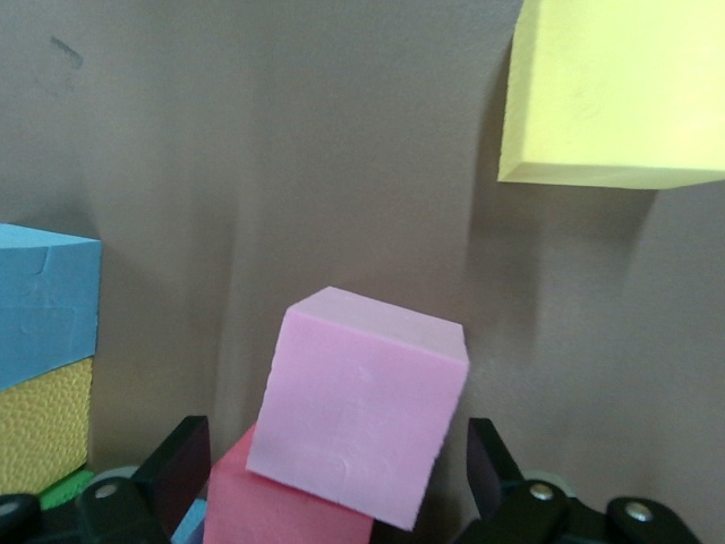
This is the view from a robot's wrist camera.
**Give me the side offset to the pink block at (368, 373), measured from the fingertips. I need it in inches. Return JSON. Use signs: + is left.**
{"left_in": -0.4}

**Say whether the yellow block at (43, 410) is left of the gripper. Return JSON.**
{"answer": true}

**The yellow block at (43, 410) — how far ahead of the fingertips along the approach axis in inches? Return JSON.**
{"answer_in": 1.5}

